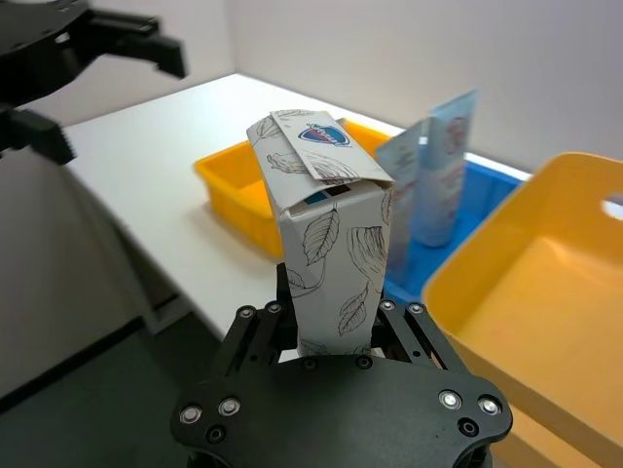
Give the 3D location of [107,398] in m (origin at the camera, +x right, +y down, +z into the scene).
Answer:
(-0.557, 0.449, 1.025)

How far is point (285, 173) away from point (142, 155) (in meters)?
0.68

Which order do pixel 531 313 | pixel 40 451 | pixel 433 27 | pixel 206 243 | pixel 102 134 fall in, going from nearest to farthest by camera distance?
pixel 531 313 → pixel 206 243 → pixel 433 27 → pixel 102 134 → pixel 40 451

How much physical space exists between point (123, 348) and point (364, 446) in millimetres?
1220

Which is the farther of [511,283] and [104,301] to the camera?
[104,301]

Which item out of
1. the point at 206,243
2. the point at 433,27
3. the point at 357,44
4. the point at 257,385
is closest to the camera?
the point at 257,385

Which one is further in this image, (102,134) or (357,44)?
(102,134)

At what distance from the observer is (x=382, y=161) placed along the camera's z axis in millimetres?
307

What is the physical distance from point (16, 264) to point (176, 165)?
520 mm

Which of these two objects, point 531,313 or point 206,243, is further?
point 206,243

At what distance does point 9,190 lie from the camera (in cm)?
79.0

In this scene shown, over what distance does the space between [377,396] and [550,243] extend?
0.44 meters

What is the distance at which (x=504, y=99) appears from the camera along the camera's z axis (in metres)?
0.55

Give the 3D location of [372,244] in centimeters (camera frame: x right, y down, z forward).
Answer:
(1.8, 0.4, 11.7)

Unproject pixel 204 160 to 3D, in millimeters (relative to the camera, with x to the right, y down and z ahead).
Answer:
(-148, -98, 522)

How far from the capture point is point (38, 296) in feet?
3.08

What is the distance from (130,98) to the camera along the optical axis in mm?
865

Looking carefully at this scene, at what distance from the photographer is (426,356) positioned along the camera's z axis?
0.434ft

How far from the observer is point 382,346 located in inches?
6.04

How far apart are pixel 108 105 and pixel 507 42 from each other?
78.6 centimetres

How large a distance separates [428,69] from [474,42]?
0.283 ft

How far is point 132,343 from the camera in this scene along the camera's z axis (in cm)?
113.3

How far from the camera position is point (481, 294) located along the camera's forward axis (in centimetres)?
39.1
